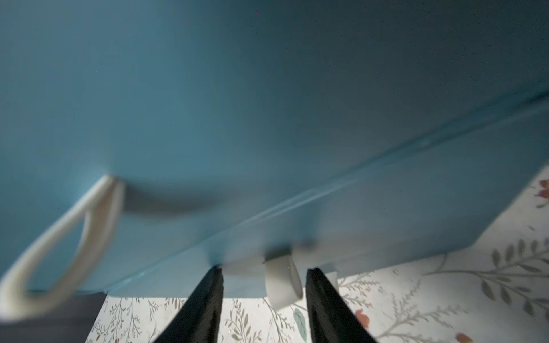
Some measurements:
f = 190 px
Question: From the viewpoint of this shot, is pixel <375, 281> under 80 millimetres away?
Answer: Nope

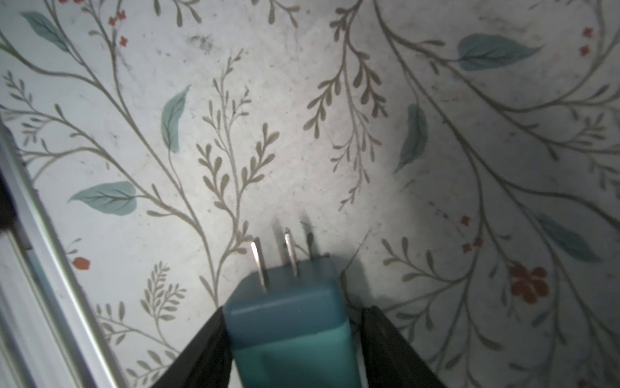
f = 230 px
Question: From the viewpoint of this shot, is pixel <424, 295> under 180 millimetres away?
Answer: Yep

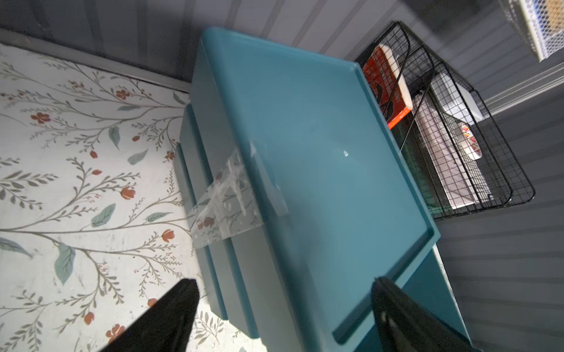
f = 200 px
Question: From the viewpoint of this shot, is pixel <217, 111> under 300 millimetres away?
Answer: Yep

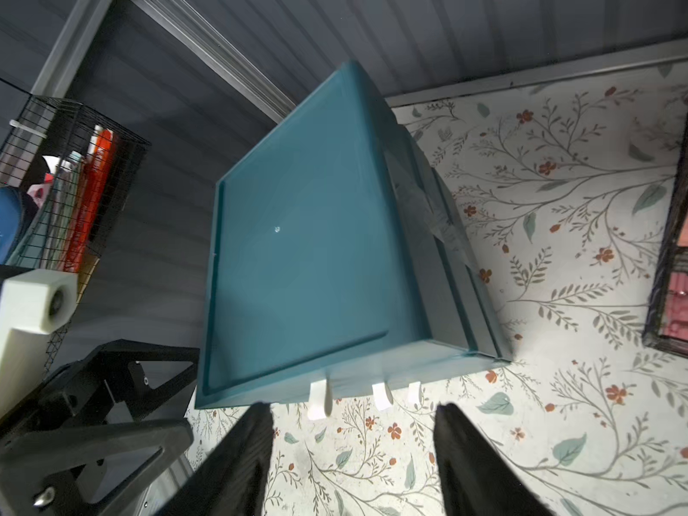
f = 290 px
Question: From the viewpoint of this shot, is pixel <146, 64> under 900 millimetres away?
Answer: Yep

